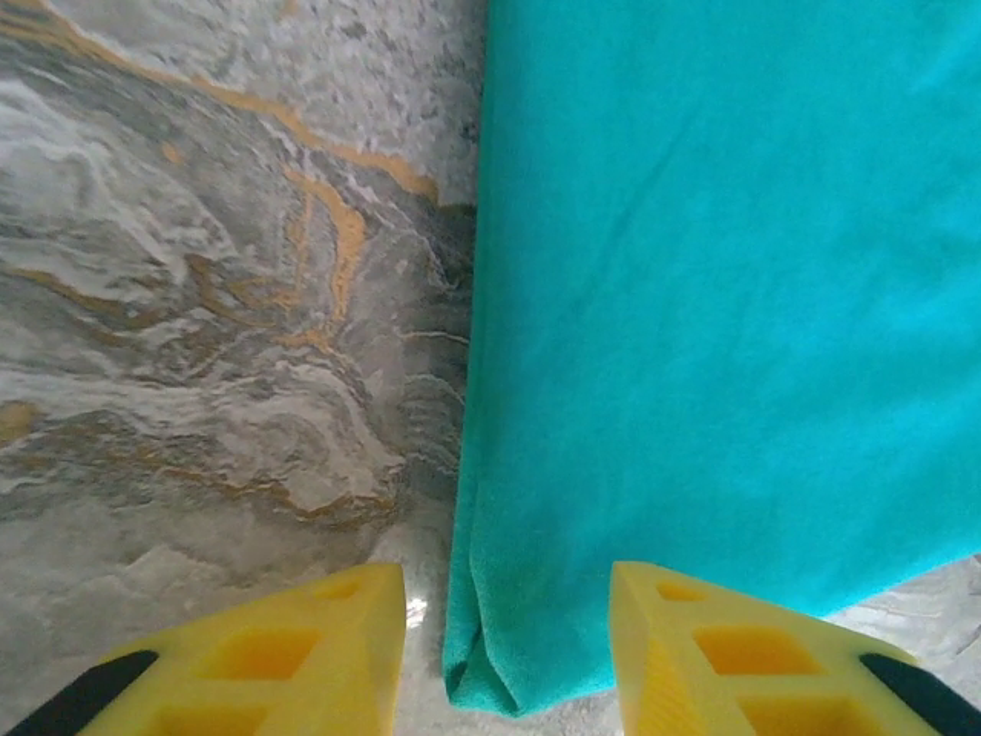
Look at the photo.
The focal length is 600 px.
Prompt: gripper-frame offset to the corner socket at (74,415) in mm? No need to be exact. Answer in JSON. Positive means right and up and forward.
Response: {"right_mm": null, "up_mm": null, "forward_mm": null}

Prompt: Quick one: lateral offset from the jaws to the teal t-shirt at (721,308) in mm? No need to be exact. Answer in JSON. Positive means right.
Response: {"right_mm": 39}

